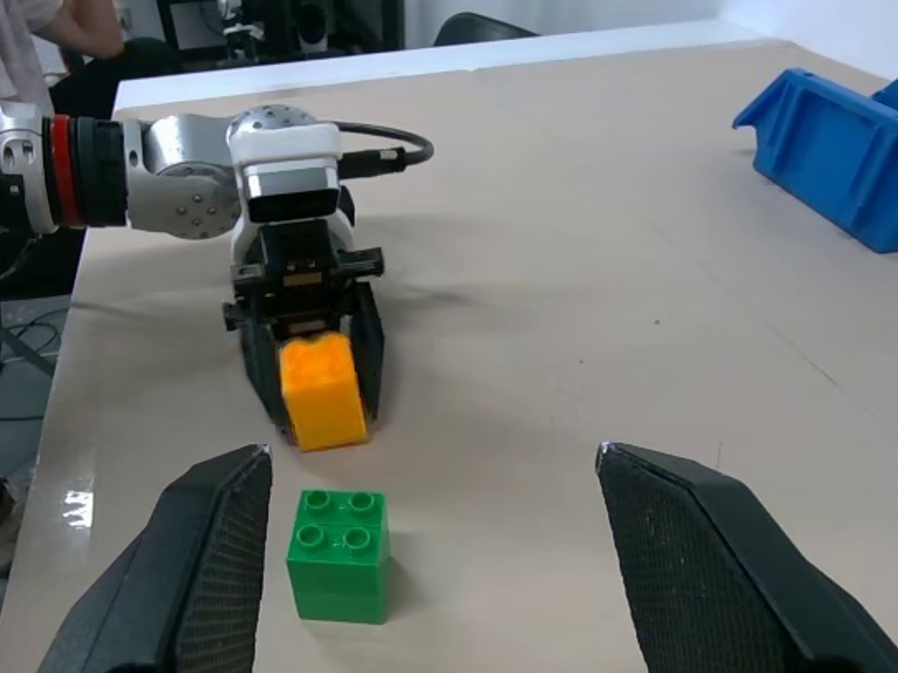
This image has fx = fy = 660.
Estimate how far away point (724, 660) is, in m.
0.067
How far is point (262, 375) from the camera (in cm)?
31.8
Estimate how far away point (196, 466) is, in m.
0.088
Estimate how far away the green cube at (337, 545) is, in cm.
23.9
